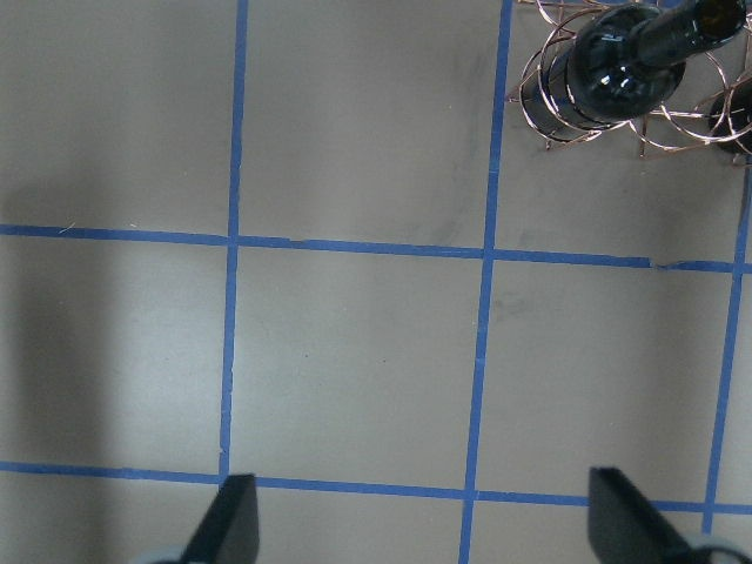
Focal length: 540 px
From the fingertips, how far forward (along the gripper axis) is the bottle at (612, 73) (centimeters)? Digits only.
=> 18.9
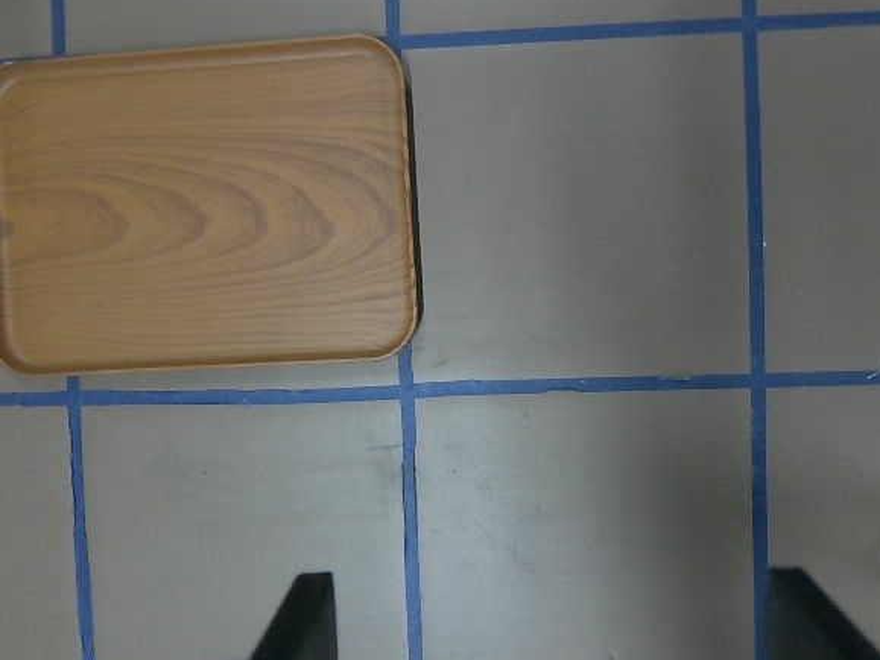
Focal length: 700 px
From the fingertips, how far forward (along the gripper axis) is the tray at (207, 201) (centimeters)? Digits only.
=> 34.6
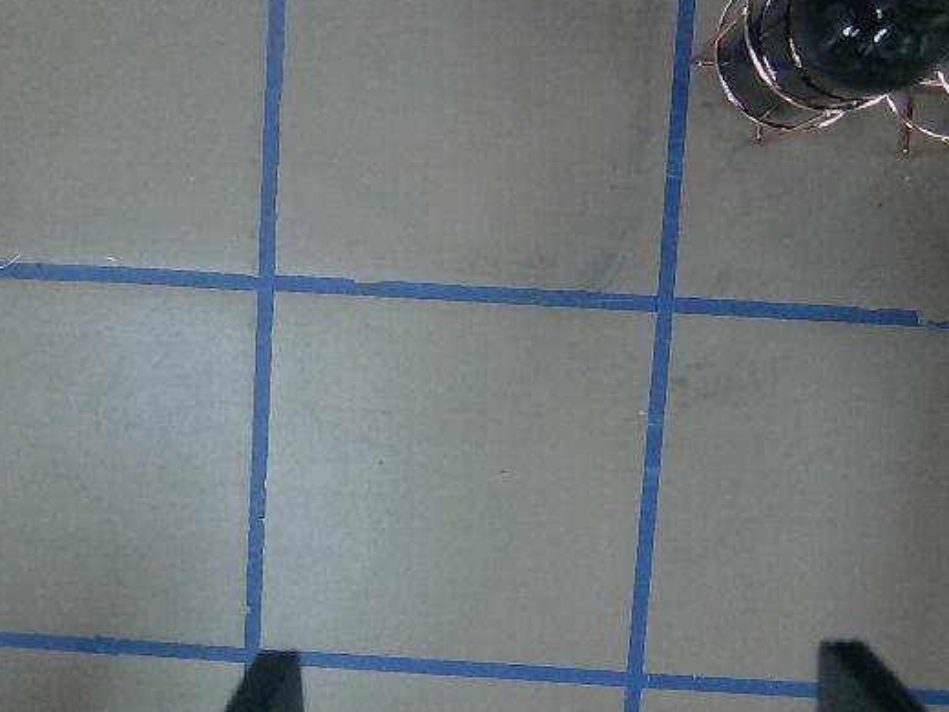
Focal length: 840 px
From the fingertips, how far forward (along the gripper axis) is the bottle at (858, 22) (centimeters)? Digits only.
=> 18.6
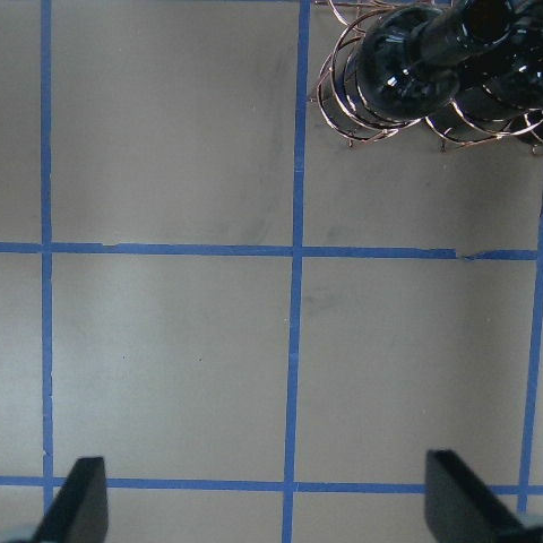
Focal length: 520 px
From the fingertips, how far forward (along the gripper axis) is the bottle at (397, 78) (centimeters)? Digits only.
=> 18.1
